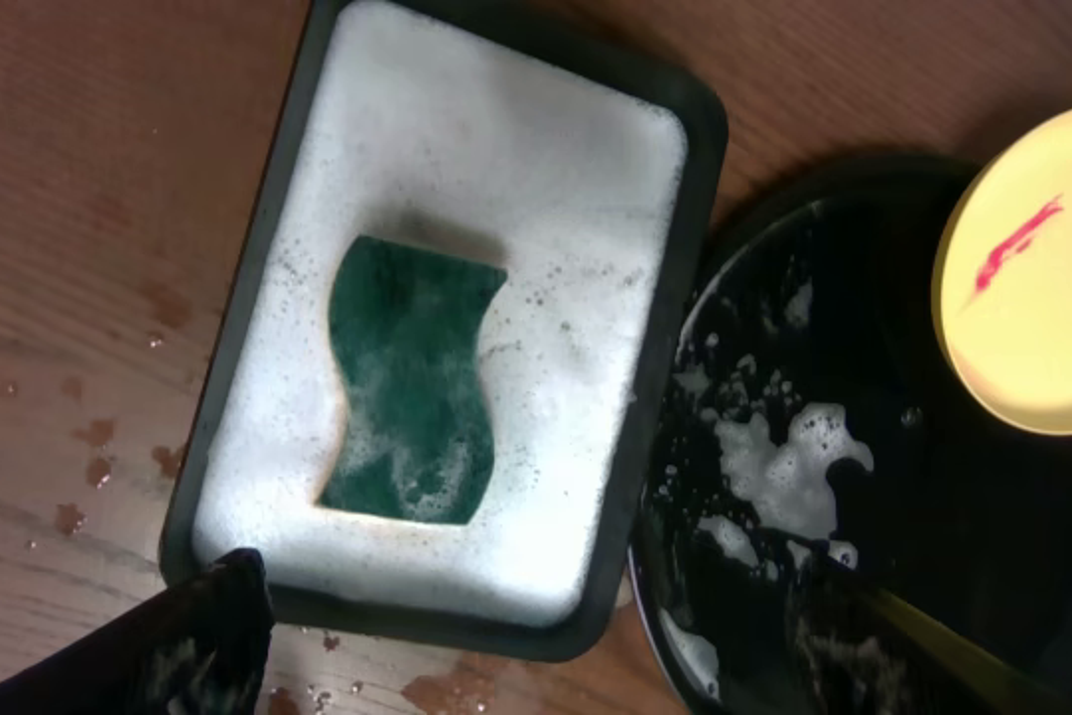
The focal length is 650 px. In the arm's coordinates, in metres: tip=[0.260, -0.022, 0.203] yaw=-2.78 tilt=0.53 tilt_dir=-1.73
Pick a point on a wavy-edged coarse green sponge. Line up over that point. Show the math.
Wavy-edged coarse green sponge: at (413, 294)
Going straight down, the gripper lands at: (404, 437)
Offset right in the image ≈ 0.004 m
Offset up in the image ≈ 0.061 m
Image right, in the arm's axes = (cos(yaw), sin(yaw)) = (cos(-2.78), sin(-2.78)) = (-0.935, -0.354)
Image up, in the arm's axes = (-sin(yaw), cos(yaw)) = (0.354, -0.935)
Move = offset right × image right + offset up × image up = 0.004 × (-0.935, -0.354) + 0.061 × (0.354, -0.935) = (0.018, -0.058) m
Goal = tip + move = (0.260, -0.022) + (0.018, -0.058) = (0.278, -0.080) m
Distance to move = √(0.018² + (-0.058)²) = 0.061 m
Lined up before moving (within 0.02 m)? 0.061 ≥ 0.02, so no
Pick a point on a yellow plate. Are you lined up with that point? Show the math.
Yellow plate: at (1049, 261)
Going straight down, the gripper lands at: (404, 437)
Offset right in the image ≈ 0.368 m
Offset up in the image ≈ 0.093 m
Image right, in the arm's axes = (cos(yaw), sin(yaw)) = (cos(-2.78), sin(-2.78)) = (-0.935, -0.354)
Image up, in the arm's axes = (-sin(yaw), cos(yaw)) = (0.354, -0.935)
Move = offset right × image right + offset up × image up = 0.368 × (-0.935, -0.354) + 0.093 × (0.354, -0.935) = (-0.311, -0.217) m
Goal = tip + move = (0.260, -0.022) + (-0.311, -0.217) = (-0.051, -0.239) m
Distance to move = √((-0.311)² + (-0.217)²) = 0.379 m
Lined up (within 0.02 m)? 0.379 ≥ 0.02, so no
